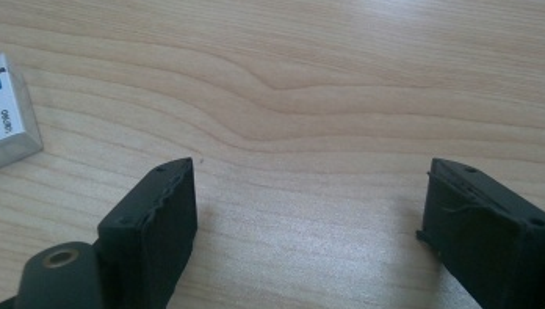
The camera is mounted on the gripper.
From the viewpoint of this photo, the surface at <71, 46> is 5.8 inches away.
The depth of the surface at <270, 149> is 4.7 inches.
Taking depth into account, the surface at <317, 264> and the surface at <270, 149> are 1.7 inches apart.
